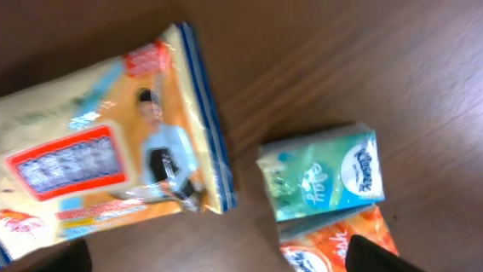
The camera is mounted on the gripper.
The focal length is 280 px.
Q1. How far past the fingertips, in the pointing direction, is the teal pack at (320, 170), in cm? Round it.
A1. 9

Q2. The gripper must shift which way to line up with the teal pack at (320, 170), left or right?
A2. right

